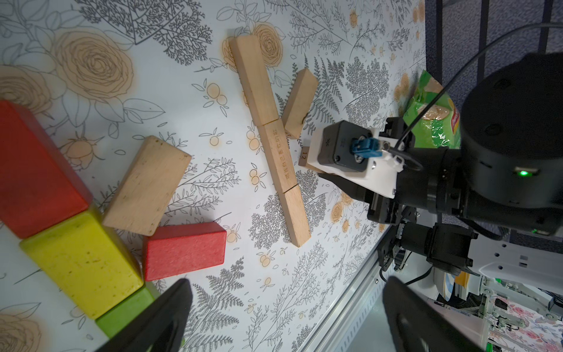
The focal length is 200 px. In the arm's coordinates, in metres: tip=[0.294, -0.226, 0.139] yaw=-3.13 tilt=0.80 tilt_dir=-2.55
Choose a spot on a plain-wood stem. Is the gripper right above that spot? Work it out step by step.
Plain-wood stem: pixel (276, 153)
Spot straight below the gripper: (213, 233)
Offset right in the picture ≈ 0.074 m
Offset up in the picture ≈ 0.064 m
Picture right, in the arm's axes = (cos(yaw), sin(yaw)) = (cos(-3.13), sin(-3.13)) = (-1.000, -0.012)
Picture up, in the arm's axes = (-sin(yaw), cos(yaw)) = (0.012, -1.000)
Move = offset right × picture right + offset up × picture up = 0.074 × (-1.000, -0.012) + 0.064 × (0.012, -1.000) = (-0.073, -0.065) m
Goal = tip + move = (0.294, -0.226) + (-0.073, -0.065) = (0.221, -0.291) m
Length of the move = √((-0.073)² + (-0.065)²) = 0.098 m
Lined up (within 0.02 m)? 0.098 ≥ 0.02, so no
